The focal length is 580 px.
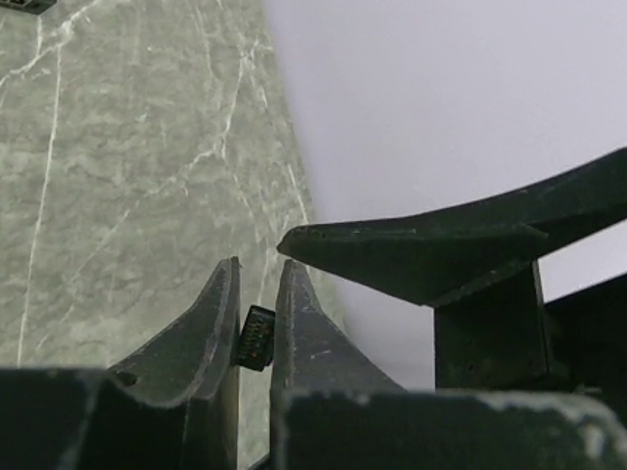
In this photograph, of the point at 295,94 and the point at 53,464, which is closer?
the point at 53,464

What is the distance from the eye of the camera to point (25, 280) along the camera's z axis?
1.324 ft

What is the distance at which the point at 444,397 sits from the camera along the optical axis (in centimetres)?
3.5

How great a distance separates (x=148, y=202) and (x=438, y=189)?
403 mm

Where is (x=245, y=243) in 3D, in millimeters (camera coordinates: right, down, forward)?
(-77, 9, 646)

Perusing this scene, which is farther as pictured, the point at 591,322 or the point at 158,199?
the point at 158,199

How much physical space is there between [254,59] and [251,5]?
3.59 inches

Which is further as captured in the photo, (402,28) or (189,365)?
(402,28)

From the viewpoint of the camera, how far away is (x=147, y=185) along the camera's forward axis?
532 millimetres

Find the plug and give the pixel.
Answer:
(258, 337)

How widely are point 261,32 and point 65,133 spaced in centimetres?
41.0

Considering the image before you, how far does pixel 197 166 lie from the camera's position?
0.601 meters

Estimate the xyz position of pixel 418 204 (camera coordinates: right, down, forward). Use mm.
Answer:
(142, -43, 786)

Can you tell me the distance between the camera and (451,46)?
0.740 meters

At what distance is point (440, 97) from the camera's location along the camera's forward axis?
2.477ft

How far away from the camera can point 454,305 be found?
0.235m

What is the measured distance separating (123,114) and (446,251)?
0.410 meters

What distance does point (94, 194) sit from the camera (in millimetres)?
476
